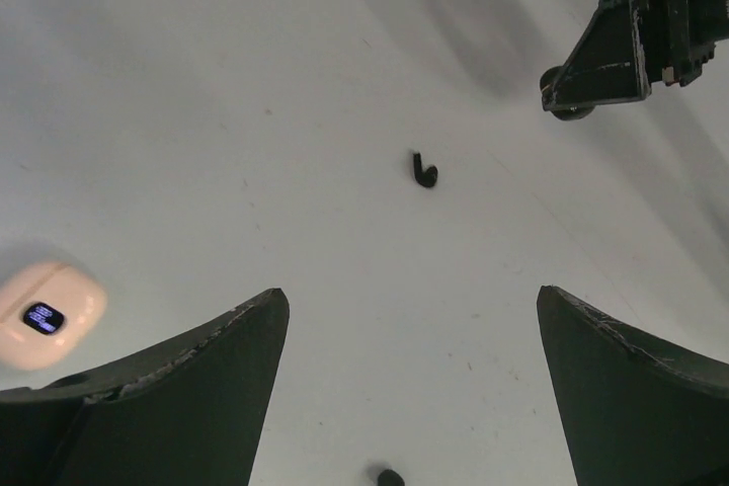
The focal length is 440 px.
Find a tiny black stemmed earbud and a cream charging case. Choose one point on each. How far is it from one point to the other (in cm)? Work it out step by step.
Tiny black stemmed earbud: pixel (426, 176), depth ~ 33.3 cm
Cream charging case: pixel (45, 309), depth ~ 21.8 cm
Offset in the image plane ~ 21.3 cm
Depth offset = 33.3 - 21.8 = 11.5 cm
Distance = sqrt(offset in the image plane**2 + depth offset**2) = sqrt(21.3**2 + 11.5**2) = 24.2 cm
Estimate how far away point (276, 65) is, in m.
0.32
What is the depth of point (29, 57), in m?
0.27
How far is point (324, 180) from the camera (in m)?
0.31
